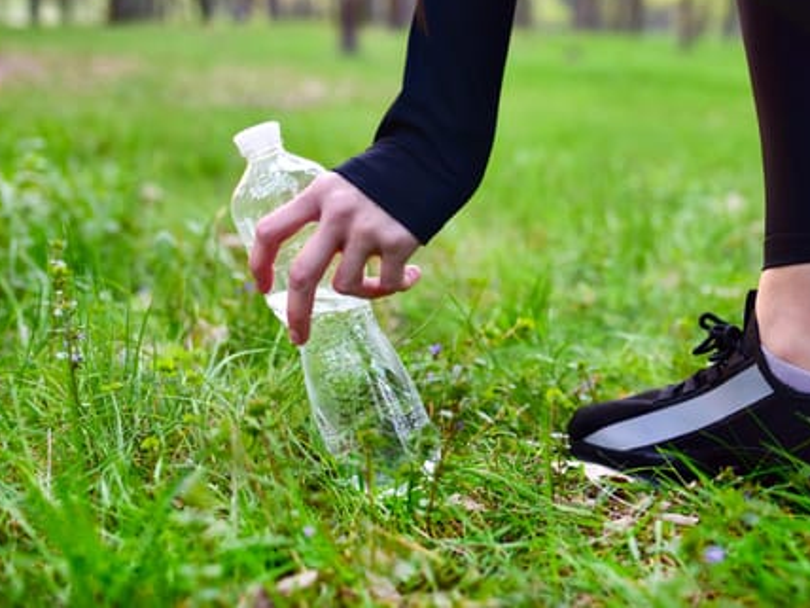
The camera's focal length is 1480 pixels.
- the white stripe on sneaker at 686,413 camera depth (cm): 82.2
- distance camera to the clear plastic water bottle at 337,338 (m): 0.880
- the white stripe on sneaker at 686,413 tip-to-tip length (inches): 4.1
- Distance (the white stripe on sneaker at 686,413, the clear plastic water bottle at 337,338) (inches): 8.3
